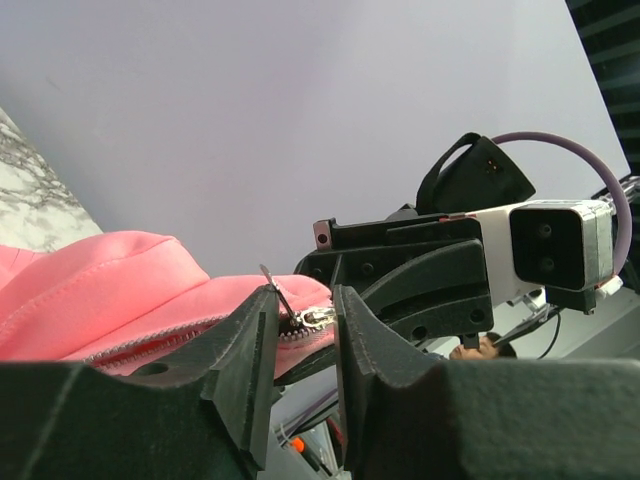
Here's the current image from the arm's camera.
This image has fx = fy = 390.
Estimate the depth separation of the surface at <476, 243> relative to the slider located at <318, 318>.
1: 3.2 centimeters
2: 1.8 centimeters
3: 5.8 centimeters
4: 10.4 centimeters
1: 3.2 centimeters
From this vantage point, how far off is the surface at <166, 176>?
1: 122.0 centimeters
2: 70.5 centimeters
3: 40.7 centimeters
2: 70.5 centimeters
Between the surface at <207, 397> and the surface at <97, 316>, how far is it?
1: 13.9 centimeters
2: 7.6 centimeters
1: 13.9 centimeters
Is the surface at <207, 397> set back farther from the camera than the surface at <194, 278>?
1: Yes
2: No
2: No
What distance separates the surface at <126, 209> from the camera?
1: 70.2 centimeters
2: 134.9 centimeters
1: 70.2 centimeters
